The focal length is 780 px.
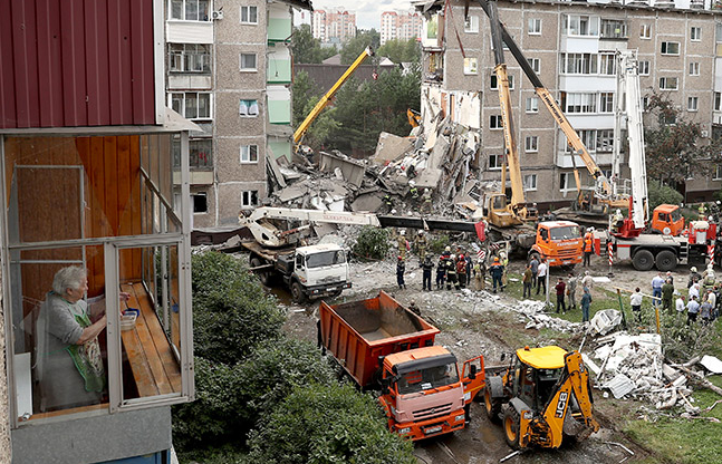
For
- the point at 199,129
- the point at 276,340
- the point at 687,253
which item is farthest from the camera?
the point at 687,253

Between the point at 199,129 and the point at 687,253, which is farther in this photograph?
the point at 687,253

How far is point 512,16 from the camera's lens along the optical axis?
41105 millimetres

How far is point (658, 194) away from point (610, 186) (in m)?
6.63

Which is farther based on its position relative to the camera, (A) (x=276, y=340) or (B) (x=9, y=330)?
(A) (x=276, y=340)

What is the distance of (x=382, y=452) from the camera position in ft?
37.3

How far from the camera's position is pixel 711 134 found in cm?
4692

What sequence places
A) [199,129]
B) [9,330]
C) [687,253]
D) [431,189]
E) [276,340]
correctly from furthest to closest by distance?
[431,189]
[687,253]
[276,340]
[199,129]
[9,330]

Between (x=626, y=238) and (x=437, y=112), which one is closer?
(x=626, y=238)

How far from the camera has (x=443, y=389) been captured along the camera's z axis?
50.3ft

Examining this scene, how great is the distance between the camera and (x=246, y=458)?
12.7m

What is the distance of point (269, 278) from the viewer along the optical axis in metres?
27.9

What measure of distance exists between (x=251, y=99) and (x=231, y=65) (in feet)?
5.78

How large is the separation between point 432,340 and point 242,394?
4.48 m

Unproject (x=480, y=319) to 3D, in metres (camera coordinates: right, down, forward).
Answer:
(3.61, 2.64, 23.51)

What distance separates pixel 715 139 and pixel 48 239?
1821 inches

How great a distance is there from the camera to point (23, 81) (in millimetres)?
6302

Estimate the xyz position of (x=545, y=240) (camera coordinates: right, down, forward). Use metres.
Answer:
(6.64, 0.30, 28.03)

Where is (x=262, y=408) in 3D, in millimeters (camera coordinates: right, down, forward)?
(-1762, 3175, 14038)

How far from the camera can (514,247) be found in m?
30.6

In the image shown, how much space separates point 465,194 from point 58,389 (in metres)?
32.4

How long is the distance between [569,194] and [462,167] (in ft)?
28.6
